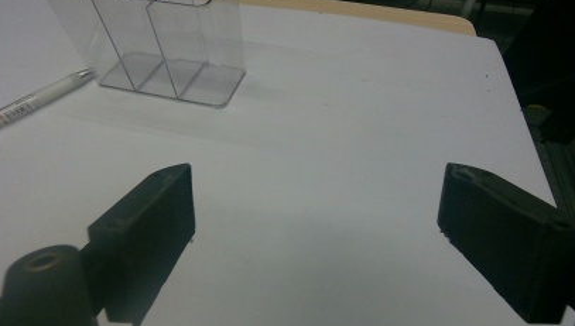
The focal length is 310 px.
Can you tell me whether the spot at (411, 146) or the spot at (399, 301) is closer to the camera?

the spot at (399, 301)

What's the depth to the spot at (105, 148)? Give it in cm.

23.1 cm

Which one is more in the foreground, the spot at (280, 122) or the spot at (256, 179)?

the spot at (256, 179)

